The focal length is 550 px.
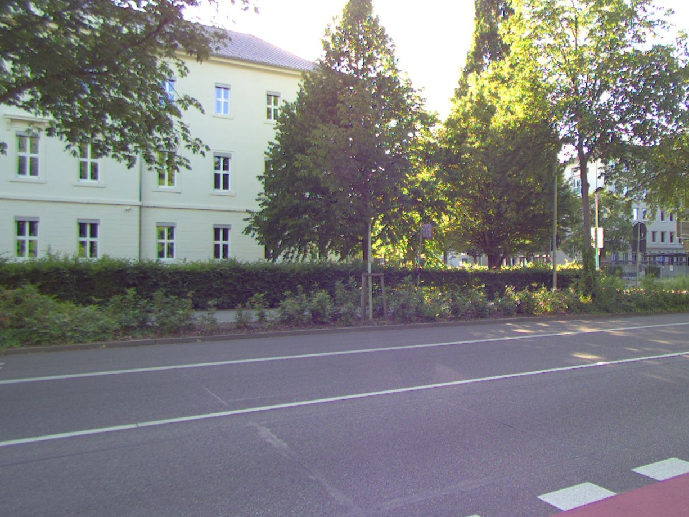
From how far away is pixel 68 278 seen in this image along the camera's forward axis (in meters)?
16.7

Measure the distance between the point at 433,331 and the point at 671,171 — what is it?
50.3ft

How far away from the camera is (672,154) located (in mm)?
20110

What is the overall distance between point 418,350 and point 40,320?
24.5ft

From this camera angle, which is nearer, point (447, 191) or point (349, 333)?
point (349, 333)

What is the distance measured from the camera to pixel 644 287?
1938 cm

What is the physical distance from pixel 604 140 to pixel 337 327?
410 inches

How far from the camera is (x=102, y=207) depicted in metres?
30.7

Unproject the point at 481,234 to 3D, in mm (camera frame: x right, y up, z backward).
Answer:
(7345, 1235, -28951)

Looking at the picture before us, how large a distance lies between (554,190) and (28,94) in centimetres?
2202

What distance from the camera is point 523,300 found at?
1659 centimetres

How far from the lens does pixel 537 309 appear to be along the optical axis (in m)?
16.7

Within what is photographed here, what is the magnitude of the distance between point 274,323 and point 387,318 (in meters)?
2.95

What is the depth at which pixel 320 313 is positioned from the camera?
14046mm

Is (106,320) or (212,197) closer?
(106,320)

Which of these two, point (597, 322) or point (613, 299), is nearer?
point (597, 322)

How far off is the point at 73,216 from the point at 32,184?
2.32 meters

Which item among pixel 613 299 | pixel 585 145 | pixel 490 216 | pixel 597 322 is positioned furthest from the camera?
pixel 490 216

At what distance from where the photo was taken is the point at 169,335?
1180 centimetres

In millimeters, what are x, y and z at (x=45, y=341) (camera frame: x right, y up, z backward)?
(-5520, -1478, -10971)

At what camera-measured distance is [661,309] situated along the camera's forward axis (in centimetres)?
1825

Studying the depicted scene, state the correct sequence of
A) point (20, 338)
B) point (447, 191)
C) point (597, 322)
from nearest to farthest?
point (20, 338) < point (597, 322) < point (447, 191)

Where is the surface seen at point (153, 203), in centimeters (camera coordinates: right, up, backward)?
(-1049, 293, -3206)
